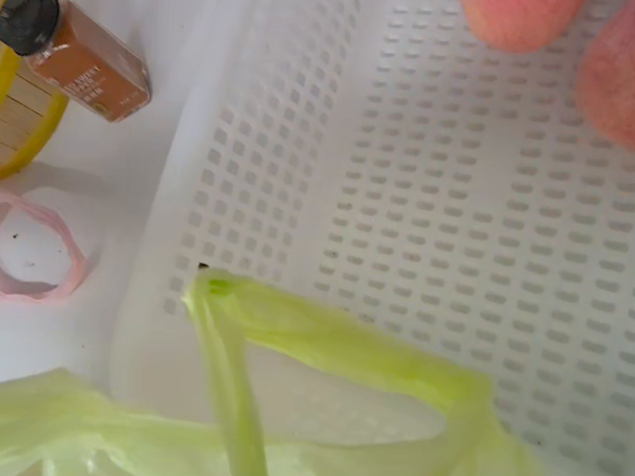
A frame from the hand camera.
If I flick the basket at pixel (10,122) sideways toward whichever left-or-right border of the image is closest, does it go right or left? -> left
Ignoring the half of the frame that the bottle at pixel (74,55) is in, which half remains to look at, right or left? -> right
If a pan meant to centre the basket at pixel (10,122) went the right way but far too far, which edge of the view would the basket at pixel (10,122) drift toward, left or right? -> right
